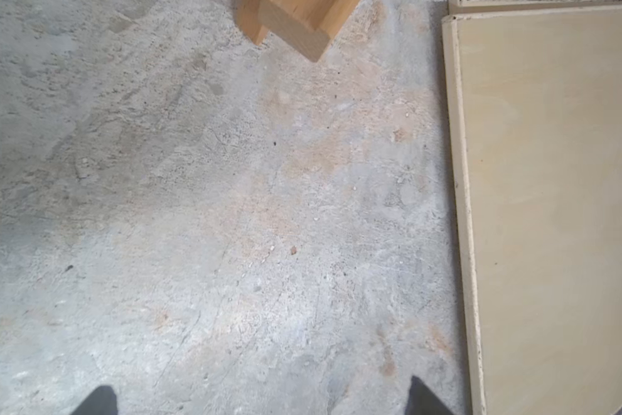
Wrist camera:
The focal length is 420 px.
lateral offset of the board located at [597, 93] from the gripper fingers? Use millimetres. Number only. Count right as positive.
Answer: +255
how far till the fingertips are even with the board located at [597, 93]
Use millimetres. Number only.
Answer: 245
